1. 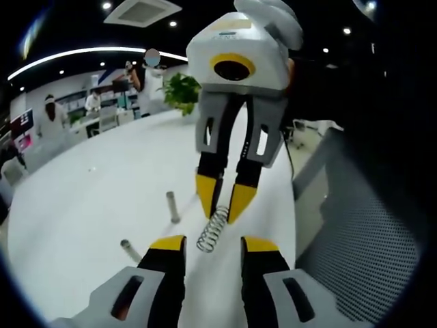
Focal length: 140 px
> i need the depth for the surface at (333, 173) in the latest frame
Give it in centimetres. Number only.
19.6
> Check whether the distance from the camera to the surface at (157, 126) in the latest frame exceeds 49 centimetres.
Yes
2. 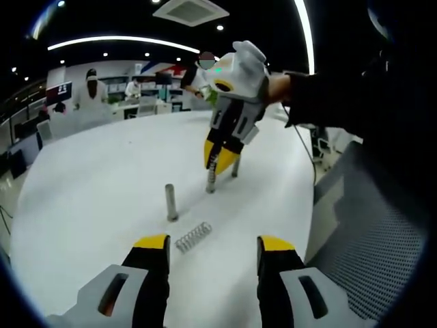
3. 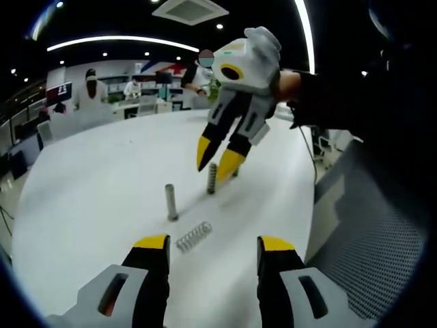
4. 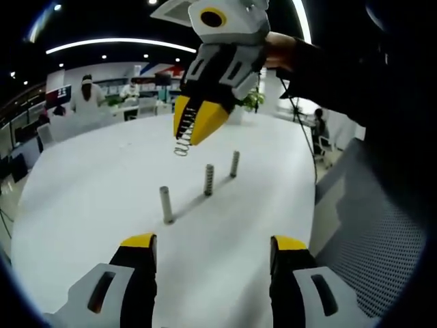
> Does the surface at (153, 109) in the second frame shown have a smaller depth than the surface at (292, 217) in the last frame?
No
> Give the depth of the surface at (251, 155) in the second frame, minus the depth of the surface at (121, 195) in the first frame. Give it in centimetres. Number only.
19.8
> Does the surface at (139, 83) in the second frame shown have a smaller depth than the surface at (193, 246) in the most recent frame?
No
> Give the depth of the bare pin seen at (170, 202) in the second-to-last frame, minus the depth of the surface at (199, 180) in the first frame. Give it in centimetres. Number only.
4.1
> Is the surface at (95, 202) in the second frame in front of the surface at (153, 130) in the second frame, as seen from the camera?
Yes
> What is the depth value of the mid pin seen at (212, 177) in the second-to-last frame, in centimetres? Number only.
25.5
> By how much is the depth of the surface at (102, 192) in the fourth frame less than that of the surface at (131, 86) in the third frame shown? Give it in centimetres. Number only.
260.3
